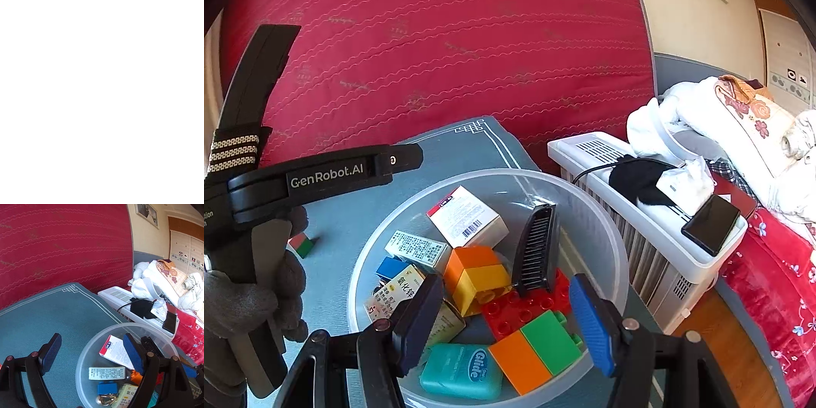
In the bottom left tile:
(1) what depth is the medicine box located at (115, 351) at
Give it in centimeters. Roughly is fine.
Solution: 17
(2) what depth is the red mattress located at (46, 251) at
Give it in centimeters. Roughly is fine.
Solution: 39
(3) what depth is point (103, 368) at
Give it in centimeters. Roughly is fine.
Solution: 15
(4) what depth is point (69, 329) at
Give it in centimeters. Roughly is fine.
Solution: 25
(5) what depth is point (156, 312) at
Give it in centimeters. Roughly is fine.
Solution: 43
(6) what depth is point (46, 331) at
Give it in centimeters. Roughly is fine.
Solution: 23
